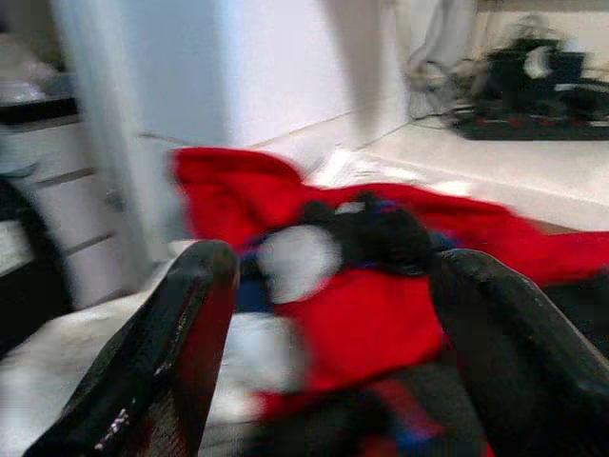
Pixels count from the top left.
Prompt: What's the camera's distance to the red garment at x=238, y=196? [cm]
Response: 25.5 centimeters.

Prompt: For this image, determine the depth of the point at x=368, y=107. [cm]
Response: 49.0 centimeters.

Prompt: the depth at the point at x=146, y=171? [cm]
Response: 37.3 centimeters.

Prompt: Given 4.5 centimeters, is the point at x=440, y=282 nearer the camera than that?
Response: No.

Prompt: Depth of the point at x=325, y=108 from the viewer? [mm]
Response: 397 millimeters.

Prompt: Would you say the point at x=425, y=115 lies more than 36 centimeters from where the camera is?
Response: Yes.

